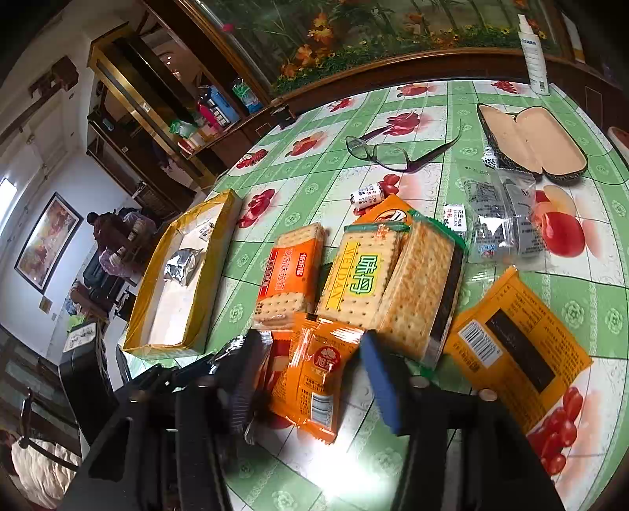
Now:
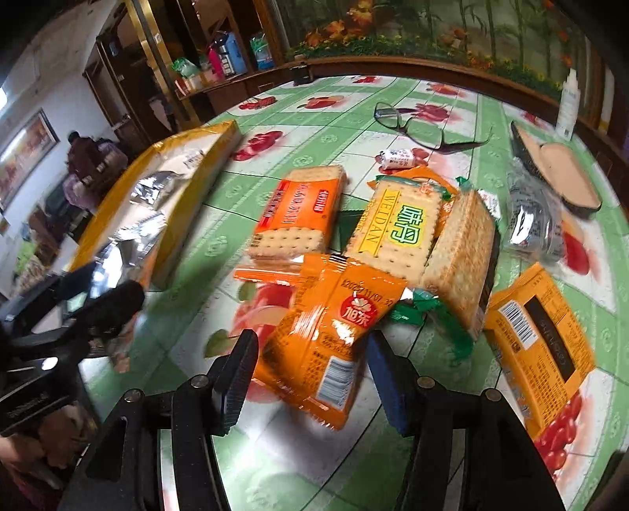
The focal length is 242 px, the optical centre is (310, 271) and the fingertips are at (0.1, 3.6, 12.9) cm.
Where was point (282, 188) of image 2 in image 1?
[273, 256]
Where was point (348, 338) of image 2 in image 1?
[320, 379]
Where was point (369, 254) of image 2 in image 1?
[333, 309]
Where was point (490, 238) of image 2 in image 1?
[446, 263]
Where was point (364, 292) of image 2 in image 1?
[330, 343]
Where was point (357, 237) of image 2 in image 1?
[325, 296]
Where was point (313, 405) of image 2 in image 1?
[311, 426]
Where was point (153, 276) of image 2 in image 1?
[192, 344]
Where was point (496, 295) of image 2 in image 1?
[462, 315]
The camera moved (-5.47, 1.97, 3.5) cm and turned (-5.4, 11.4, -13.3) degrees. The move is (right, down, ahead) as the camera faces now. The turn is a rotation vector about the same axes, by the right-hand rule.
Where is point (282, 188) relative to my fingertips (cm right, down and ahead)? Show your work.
Same point in image 1: (273, 256)
Lens distortion: small
Corrected for the turn = (273, 256) rotated by (5.4, -11.4, 13.3) degrees = (229, 217)
Disparity in x = 229 - 282 = -53 px
Pixels from centre = 229 - 310 = -81 px
Depth = (focal length × move right - pixels from centre × move ahead) / disparity = (242 × (-5.47) - (-81) × 3.5) / (-53) = (-1323.74 - (-283.5)) / (-53) = -1040.24 / (-53) = 19.6 cm
Right of the camera ≈ -2.4 cm
Down from the camera ≈ -7.1 cm
Offset = (right, down, depth) - fingertips = (-2.4, -7.1, 19.6) - (0.1, 3.6, 12.9) = (-2.5, -10.7, 6.7) cm
Between the fingers? no
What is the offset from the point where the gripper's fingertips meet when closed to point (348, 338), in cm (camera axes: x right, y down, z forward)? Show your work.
Same point in image 1: (320, 379)
Lens distortion: small
Corrected for the turn = (320, 379) rotated by (5.4, -11.4, 13.3) degrees = (250, 349)
Disparity in x = 250 - 348 = -98 px
Pixels from centre = 250 - 310 = -60 px
Depth = (focal length × move right - pixels from centre × move ahead) / disparity = (242 × (-5.47) - (-60) × 3.5) / (-98) = (-1323.74 - (-210)) / (-98) = -1113.74 / (-98) = 11.4 cm
Right of the camera ≈ 1.8 cm
Down from the camera ≈ 3.3 cm
Offset = (right, down, depth) - fingertips = (1.8, 3.3, 11.4) - (0.1, 3.6, 12.9) = (1.7, -0.3, -1.5) cm
Between the fingers? yes
